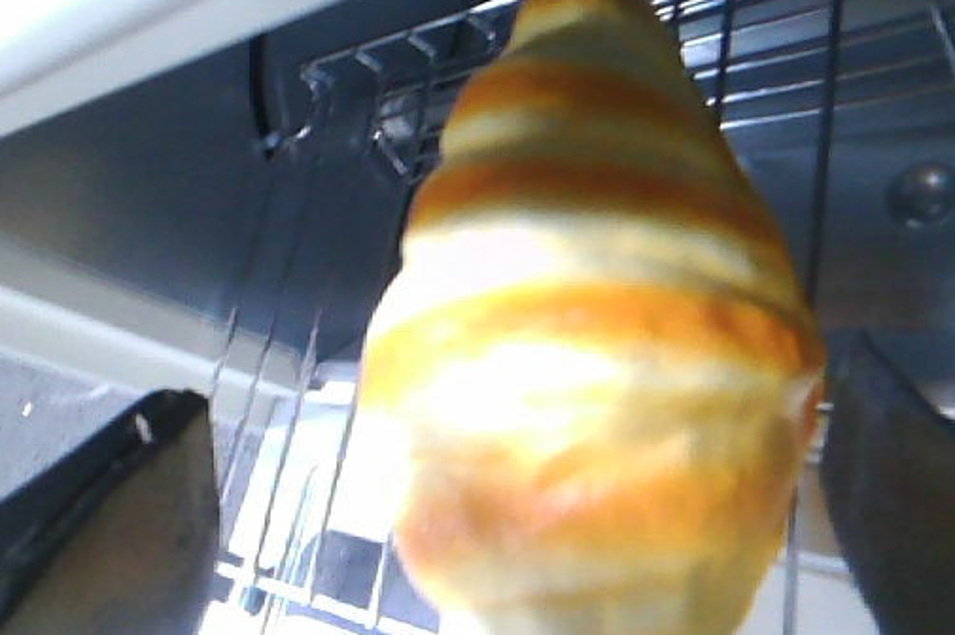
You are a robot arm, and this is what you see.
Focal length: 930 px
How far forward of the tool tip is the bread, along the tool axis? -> 0.010 metres
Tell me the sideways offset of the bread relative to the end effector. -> right: 0.010 metres
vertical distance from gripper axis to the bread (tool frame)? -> up: 0.009 metres
